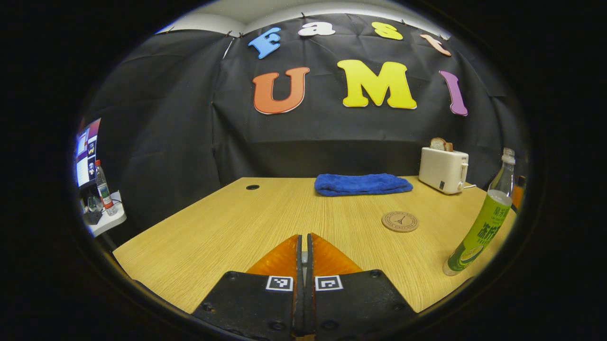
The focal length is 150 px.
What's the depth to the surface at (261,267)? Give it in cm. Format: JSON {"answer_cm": 8.4}
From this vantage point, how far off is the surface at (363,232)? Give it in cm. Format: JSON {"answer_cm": 27.0}
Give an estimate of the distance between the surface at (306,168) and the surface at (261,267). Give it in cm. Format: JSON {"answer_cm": 61.5}
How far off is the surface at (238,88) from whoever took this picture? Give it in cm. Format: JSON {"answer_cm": 67.7}
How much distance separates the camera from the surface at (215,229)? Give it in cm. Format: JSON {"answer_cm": 28.9}
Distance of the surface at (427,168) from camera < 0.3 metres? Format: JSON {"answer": false}
